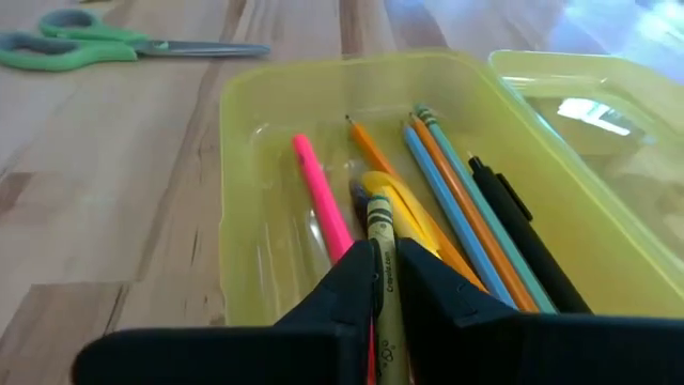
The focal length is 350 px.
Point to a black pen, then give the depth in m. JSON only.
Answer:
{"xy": [523, 242], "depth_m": 0.151}

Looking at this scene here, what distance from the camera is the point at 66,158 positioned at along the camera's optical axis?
187 millimetres

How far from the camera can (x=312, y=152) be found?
0.604 feet

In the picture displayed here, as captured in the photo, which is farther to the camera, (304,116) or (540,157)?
(304,116)

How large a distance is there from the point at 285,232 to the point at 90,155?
12.4 cm

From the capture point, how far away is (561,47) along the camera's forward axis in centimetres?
28.9

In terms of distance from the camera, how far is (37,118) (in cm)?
20.8

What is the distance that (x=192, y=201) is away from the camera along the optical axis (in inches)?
6.69

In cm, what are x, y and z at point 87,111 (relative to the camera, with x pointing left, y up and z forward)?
(16.4, 5.0, 21.5)

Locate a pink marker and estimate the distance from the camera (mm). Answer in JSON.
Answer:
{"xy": [321, 208], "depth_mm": 157}

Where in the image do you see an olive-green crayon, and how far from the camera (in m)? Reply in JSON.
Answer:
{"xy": [382, 252], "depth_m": 0.100}

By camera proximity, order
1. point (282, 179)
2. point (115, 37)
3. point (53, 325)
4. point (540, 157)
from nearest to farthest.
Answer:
point (53, 325), point (540, 157), point (282, 179), point (115, 37)

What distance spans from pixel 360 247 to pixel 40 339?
0.126 meters

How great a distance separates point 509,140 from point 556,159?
0.030 m

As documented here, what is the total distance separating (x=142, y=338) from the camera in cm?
3.5

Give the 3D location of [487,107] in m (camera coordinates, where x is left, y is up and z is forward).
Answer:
(-0.076, 0.046, 0.187)

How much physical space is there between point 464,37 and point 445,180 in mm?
182

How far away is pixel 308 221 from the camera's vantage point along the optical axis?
0.162 meters

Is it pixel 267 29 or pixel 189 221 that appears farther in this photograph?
pixel 267 29

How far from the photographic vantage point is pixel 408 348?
84 mm
